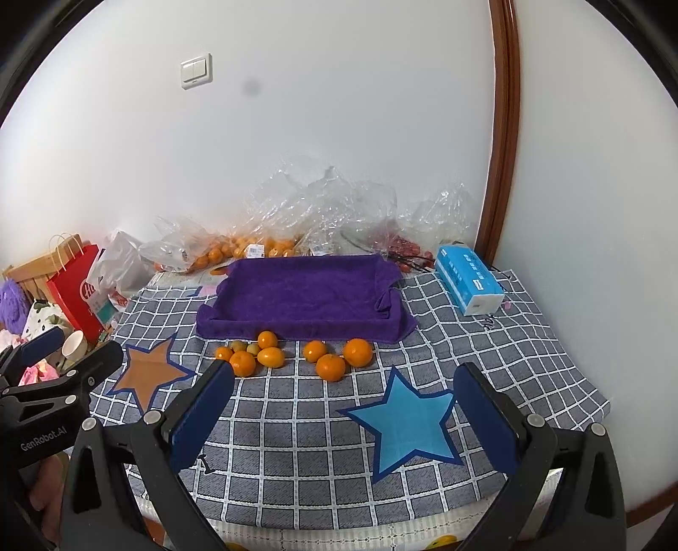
Estimate the camera's range to the surface at column 327, row 493. Report lengths in m. Use a full sentence.
The surface at column 327, row 493 is at a depth of 0.231 m.
Estimate the camera's range to the surface at column 404, row 154. Report lengths in m. Use a full sentence.
The surface at column 404, row 154 is at a depth of 0.586 m.
Estimate the camera's range to the surface at column 339, row 406. Report lengths in m. Use a full sentence.
The surface at column 339, row 406 is at a depth of 0.327 m.
